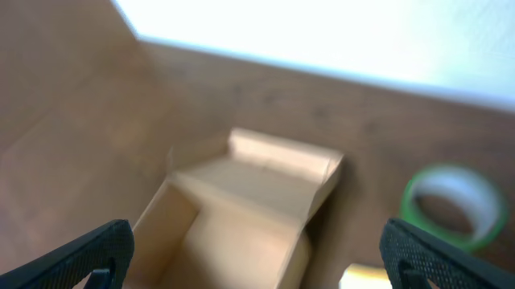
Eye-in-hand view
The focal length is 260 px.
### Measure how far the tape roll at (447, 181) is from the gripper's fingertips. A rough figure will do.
31 cm

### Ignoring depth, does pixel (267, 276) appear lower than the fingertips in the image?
yes

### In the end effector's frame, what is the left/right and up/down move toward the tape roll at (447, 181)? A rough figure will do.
right 23 cm; down 10 cm

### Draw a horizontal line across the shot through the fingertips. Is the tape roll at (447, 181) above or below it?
above

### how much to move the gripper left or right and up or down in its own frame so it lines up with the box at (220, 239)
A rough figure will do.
left 5 cm; down 22 cm

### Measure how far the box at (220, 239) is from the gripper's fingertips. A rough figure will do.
32 cm

